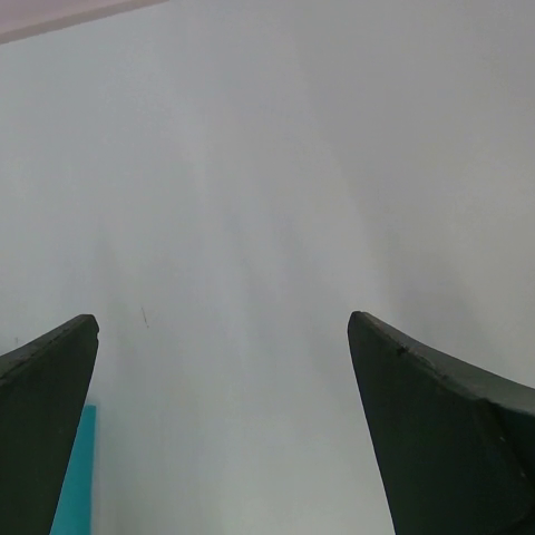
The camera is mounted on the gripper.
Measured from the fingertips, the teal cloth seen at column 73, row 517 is 30.7 centimetres away.
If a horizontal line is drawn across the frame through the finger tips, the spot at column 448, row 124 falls above it.
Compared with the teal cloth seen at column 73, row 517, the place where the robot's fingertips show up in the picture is higher.
